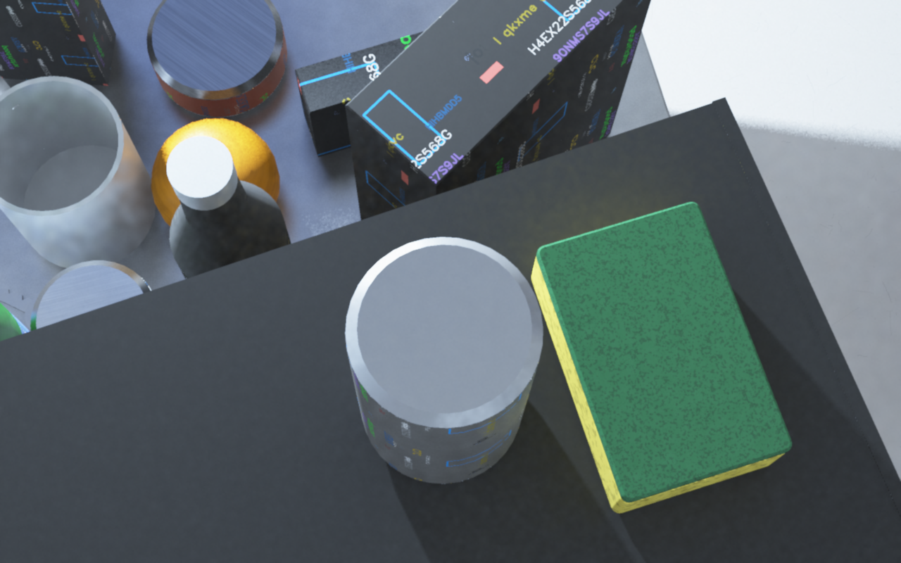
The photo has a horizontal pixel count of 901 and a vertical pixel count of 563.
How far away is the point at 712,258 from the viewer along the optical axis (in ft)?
1.865

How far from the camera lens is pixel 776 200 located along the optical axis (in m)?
1.776

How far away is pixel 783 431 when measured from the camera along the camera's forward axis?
0.548 meters

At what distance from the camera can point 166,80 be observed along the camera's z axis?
2.869ft

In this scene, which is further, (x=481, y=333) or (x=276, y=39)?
(x=276, y=39)

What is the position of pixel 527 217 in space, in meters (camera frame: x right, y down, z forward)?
(0.033, -0.028, 0.611)

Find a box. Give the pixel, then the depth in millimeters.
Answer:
[490,95], 676 millimeters

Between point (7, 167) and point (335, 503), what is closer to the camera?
point (335, 503)

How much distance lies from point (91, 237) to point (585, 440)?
0.368 metres

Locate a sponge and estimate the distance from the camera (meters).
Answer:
(657, 357), 0.556 meters

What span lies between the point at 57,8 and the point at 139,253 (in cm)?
15.7

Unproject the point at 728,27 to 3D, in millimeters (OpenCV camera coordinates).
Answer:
(362, -330, 1847)

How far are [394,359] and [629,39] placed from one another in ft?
1.151

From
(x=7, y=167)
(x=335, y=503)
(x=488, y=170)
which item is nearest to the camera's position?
(x=335, y=503)

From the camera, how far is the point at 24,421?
0.581 m

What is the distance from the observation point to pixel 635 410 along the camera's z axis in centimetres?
55.0

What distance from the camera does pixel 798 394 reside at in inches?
23.20

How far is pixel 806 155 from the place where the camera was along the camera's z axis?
1.795m

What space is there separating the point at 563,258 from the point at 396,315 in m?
0.118
